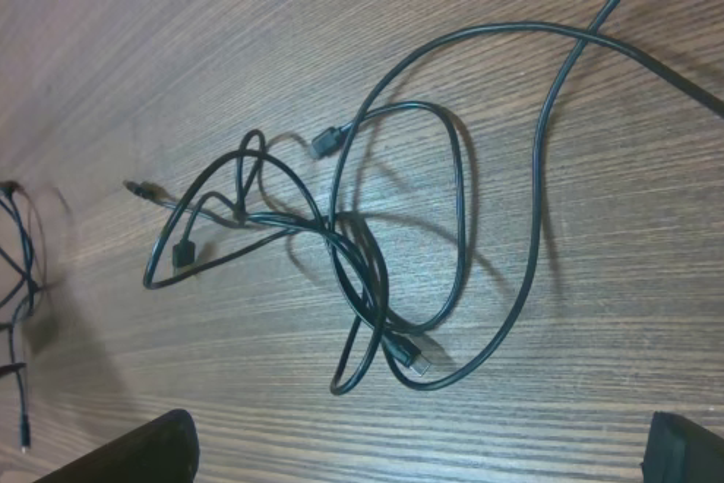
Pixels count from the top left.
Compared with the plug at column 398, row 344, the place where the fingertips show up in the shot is lower.
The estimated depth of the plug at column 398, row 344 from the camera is 9 in.
